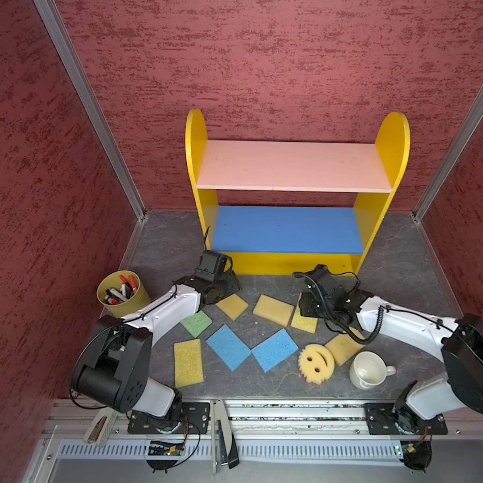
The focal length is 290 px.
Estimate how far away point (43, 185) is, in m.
0.731
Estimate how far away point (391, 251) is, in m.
1.120
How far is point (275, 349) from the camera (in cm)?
85.8
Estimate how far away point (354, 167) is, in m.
0.785
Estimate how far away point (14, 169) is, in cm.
64.7
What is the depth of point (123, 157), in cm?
107.5
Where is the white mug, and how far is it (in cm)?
(368, 370), 82.8 cm
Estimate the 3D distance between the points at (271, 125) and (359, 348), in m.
0.749
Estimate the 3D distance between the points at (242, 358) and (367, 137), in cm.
82.2
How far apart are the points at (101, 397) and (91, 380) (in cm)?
3.0
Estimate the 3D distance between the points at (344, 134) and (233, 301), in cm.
67.4
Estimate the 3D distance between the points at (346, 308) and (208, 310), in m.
0.492
